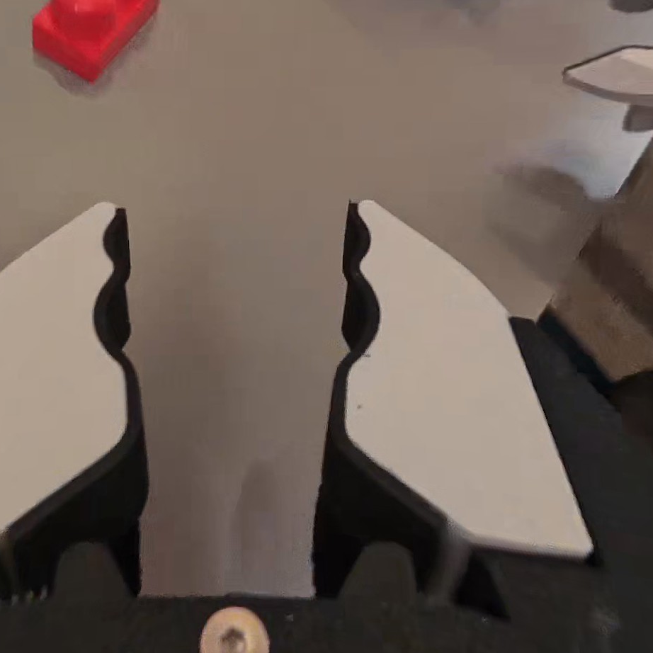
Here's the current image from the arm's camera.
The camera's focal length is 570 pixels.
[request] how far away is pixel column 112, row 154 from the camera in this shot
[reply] 23.1 cm
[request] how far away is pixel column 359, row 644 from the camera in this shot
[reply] 5.4 cm
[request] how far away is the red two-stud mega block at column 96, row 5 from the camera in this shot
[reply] 20.5 cm
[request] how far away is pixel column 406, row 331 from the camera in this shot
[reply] 9.2 cm
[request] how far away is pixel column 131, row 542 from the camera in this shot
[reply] 19.7 cm
